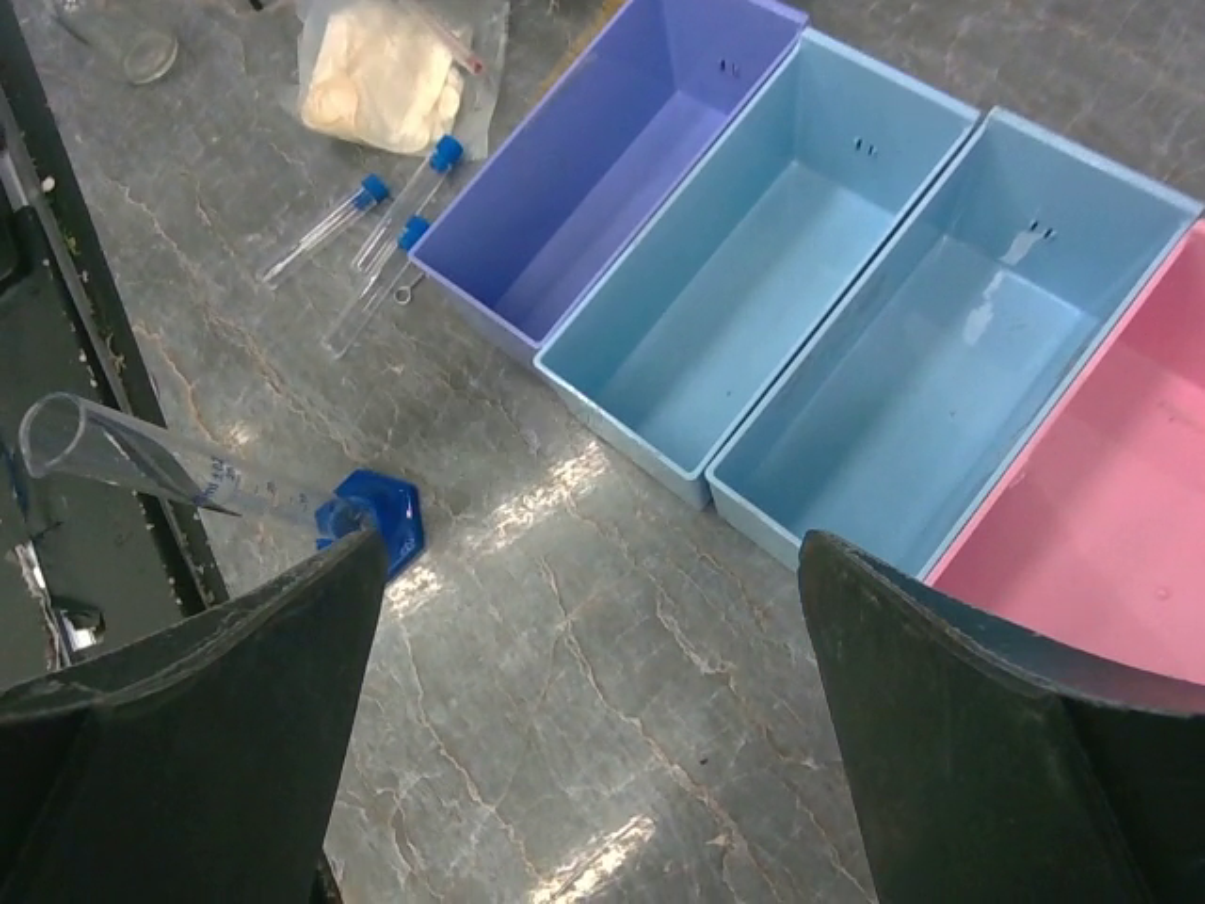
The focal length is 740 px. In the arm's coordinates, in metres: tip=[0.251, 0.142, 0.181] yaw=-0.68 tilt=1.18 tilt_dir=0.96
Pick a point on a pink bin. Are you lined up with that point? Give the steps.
Pink bin: pixel (1081, 547)
Going straight down, the gripper lands at: (665, 625)
Offset right in the picture ≈ 0.161 m
Offset up in the picture ≈ 0.023 m
Picture right, in the arm's axes = (cos(yaw), sin(yaw)) = (cos(-0.68), sin(-0.68)) = (0.778, -0.629)
Picture up, in the arm's axes = (-sin(yaw), cos(yaw)) = (0.629, 0.778)
Move = offset right · picture right + offset up · picture up = 0.161 · (0.778, -0.629) + 0.023 · (0.629, 0.778) = (0.140, -0.083) m
Target = tip + move = (0.251, 0.142) + (0.140, -0.083) = (0.391, 0.059) m
Distance to move = √(0.140² + (-0.083)²) = 0.163 m
Lined up (within 0.02 m)? 0.163 ≥ 0.02, so no
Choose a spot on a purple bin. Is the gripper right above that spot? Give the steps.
Purple bin: pixel (588, 168)
Going straight down, the gripper lands at: (665, 625)
Offset right in the picture ≈ -0.026 m
Offset up in the picture ≈ 0.212 m
Picture right, in the arm's axes = (cos(yaw), sin(yaw)) = (cos(-0.68), sin(-0.68)) = (0.778, -0.629)
Picture up, in the arm's axes = (-sin(yaw), cos(yaw)) = (0.629, 0.778)
Move = offset right · picture right + offset up · picture up = -0.026 · (0.778, -0.629) + 0.212 · (0.629, 0.778) = (0.113, 0.181) m
Target = tip + move = (0.251, 0.142) + (0.113, 0.181) = (0.364, 0.323) m
Distance to move = √(0.113² + 0.181²) = 0.213 m
Lined up (within 0.02 m)? 0.213 ≥ 0.02, so no
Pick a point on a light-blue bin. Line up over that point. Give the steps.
Light-blue bin: pixel (684, 334)
Going straight down, the gripper lands at: (665, 625)
Offset right in the picture ≈ 0.014 m
Offset up in the picture ≈ 0.127 m
Picture right, in the arm's axes = (cos(yaw), sin(yaw)) = (cos(-0.68), sin(-0.68)) = (0.778, -0.629)
Picture up, in the arm's axes = (-sin(yaw), cos(yaw)) = (0.629, 0.778)
Move = offset right · picture right + offset up · picture up = 0.014 · (0.778, -0.629) + 0.127 · (0.629, 0.778) = (0.091, 0.090) m
Target = tip + move = (0.251, 0.142) + (0.091, 0.090) = (0.342, 0.232) m
Distance to move = √(0.091² + 0.090²) = 0.128 m
Lined up already (within 0.02 m)? 0.128 ≥ 0.02, so no
